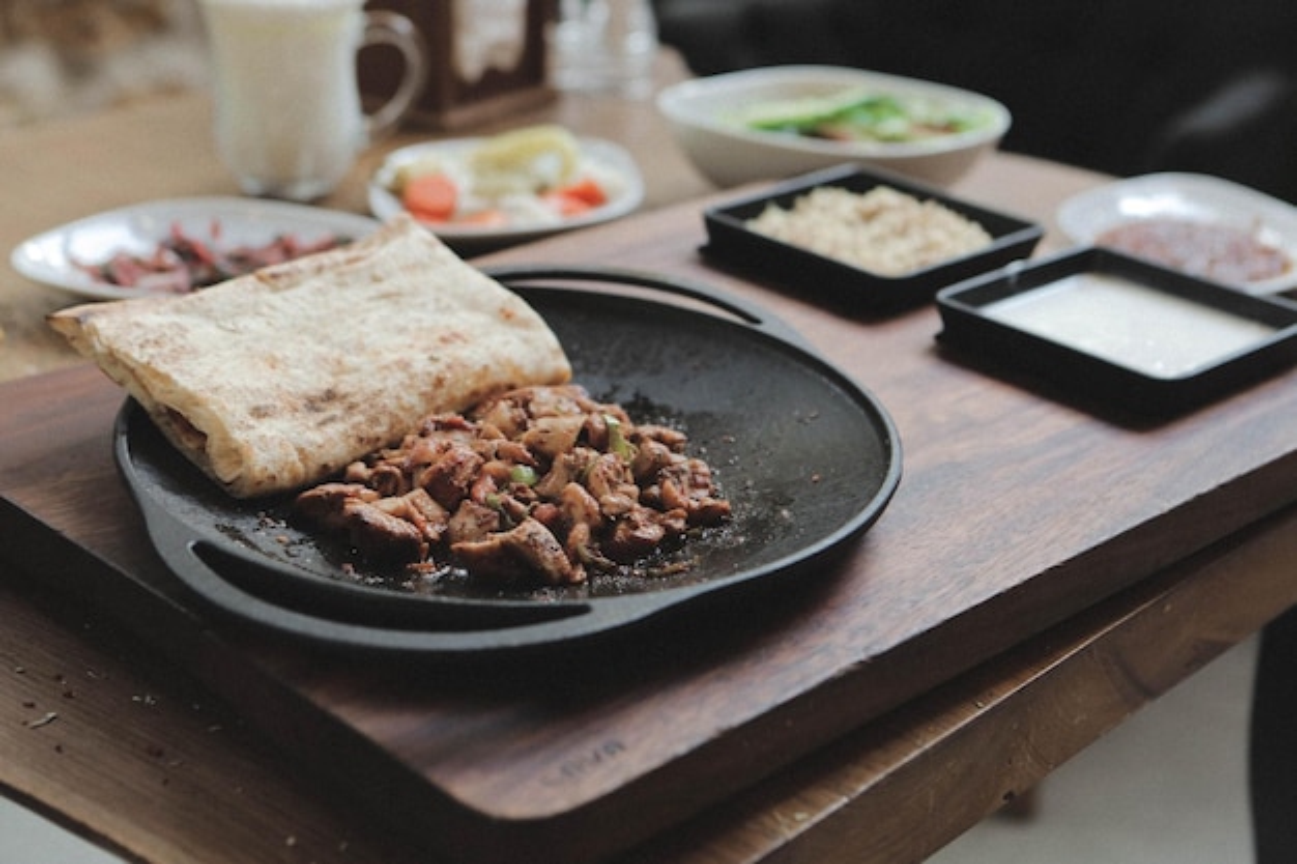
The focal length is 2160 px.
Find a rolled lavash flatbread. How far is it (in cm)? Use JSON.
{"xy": [315, 355], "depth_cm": 70.1}
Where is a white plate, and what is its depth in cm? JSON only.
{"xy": [160, 222], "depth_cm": 88.4}
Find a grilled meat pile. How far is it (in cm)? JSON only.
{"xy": [525, 490], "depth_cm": 66.5}
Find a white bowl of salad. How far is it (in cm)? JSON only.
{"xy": [827, 125], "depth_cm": 103.1}
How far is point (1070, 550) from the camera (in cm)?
66.4
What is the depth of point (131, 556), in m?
0.635
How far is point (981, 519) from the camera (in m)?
0.682
